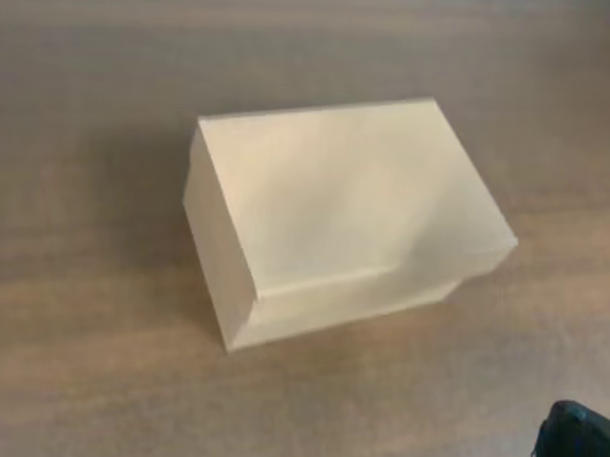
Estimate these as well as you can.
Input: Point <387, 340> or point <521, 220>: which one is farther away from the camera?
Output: Point <521, 220> is deeper.
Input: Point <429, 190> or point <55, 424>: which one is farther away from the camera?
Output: Point <429, 190> lies farther out.
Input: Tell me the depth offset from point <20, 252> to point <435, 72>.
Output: by 25.1 cm
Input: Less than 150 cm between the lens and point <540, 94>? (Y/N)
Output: Y.
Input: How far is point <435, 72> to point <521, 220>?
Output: It comes to 19.9 cm.
